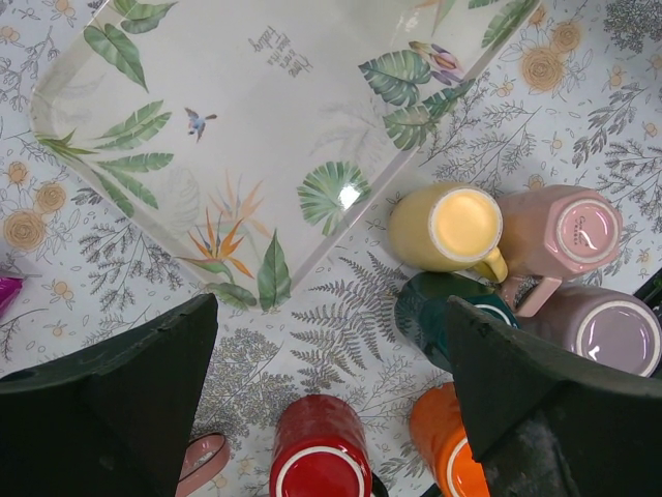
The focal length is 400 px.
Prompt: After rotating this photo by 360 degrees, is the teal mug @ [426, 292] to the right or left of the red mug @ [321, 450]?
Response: right

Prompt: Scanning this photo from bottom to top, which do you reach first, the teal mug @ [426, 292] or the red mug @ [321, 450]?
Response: the red mug

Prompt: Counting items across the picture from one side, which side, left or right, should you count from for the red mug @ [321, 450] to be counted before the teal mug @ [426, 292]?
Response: left

